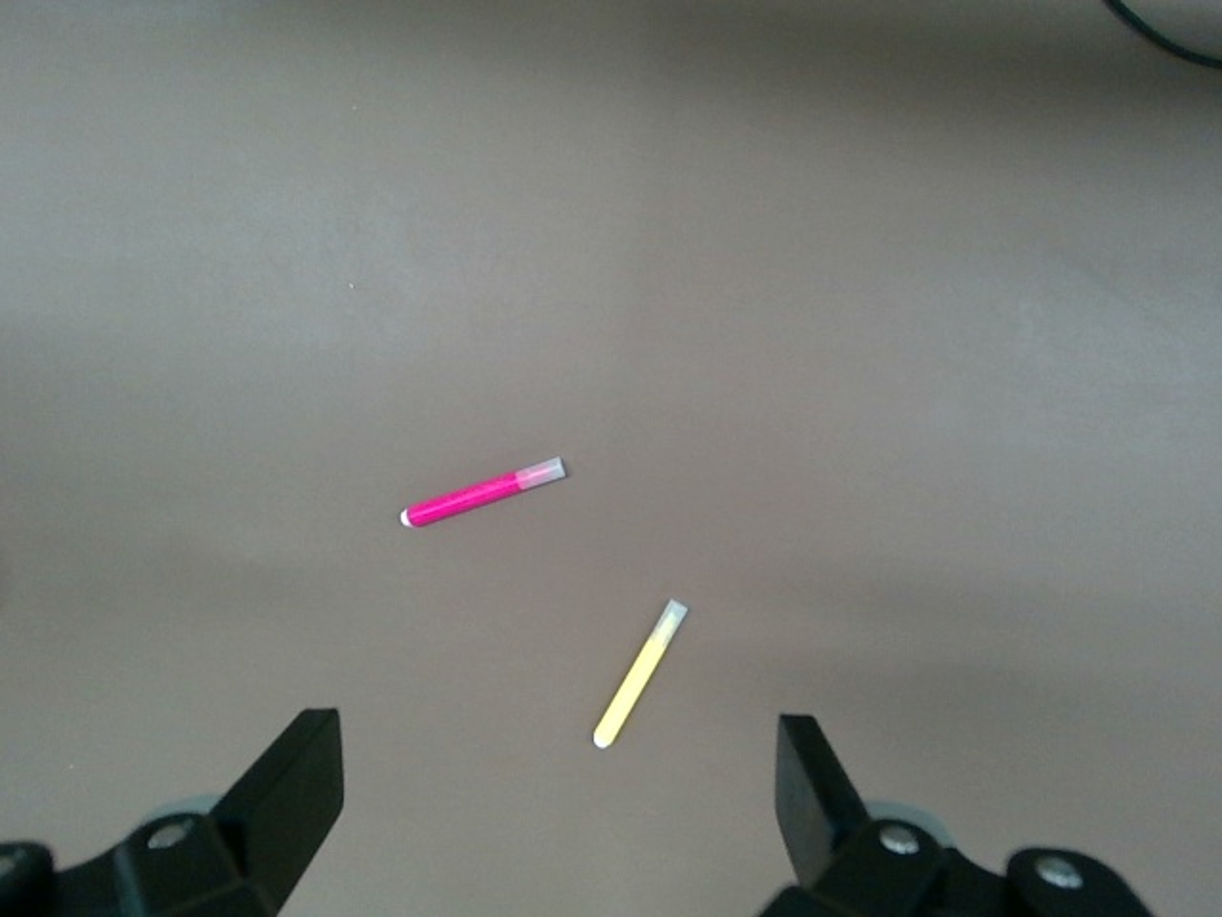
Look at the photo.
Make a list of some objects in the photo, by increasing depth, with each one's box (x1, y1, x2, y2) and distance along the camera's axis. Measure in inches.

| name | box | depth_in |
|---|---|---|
| pink marker | [401, 457, 567, 527] | 22.8 |
| yellow marker | [594, 600, 687, 749] | 23.1 |

